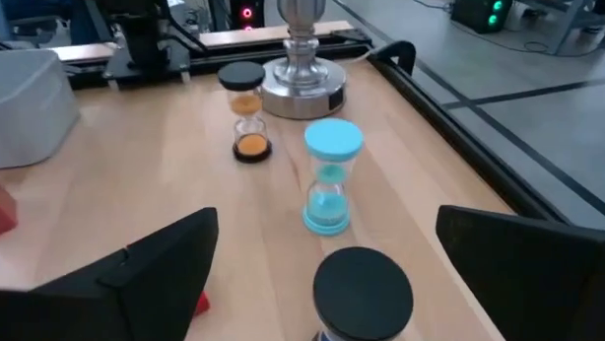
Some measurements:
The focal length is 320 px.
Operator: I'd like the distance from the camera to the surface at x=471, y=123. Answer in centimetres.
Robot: 189.9cm, roughly.
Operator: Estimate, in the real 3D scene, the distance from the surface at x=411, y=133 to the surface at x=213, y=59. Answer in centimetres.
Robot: They're about 34.0cm apart.
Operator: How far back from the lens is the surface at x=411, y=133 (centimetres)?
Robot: Its depth is about 40.4cm.
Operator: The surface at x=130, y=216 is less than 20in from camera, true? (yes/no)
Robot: yes
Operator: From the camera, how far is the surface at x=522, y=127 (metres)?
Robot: Looks like 1.873m.
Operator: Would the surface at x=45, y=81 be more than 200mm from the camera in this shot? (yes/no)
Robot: yes
